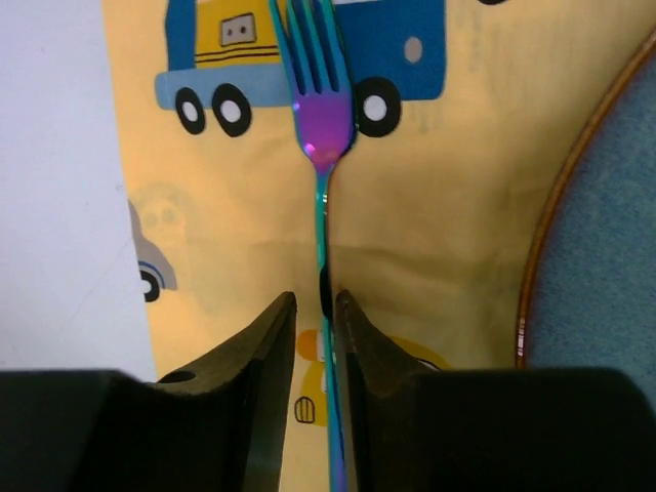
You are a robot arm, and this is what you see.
Query: how much further does the gripper need to advance to be level with the iridescent fork at (324, 132)
No need to be exact.
Result: The along-axis distance from the fingertips to the iridescent fork at (324, 132) works out to 33 millimeters.
Query: How far is the yellow car-print placemat at (431, 236) from me, looking through this camera? No need to be exact.
Result: The yellow car-print placemat at (431, 236) is at a depth of 126 millimeters.
Query: How much do the fingers need to go left or right to get in line with the iridescent fork at (324, 132)? No need to be exact.
Result: The off-center distance of the iridescent fork at (324, 132) from the gripper centerline is 4 millimeters right.
Query: Sideways distance, fingertips to the yellow car-print placemat at (431, 236)? No need to be exact.
Result: With respect to the gripper tips, the lateral displacement of the yellow car-print placemat at (431, 236) is 37 millimeters right.
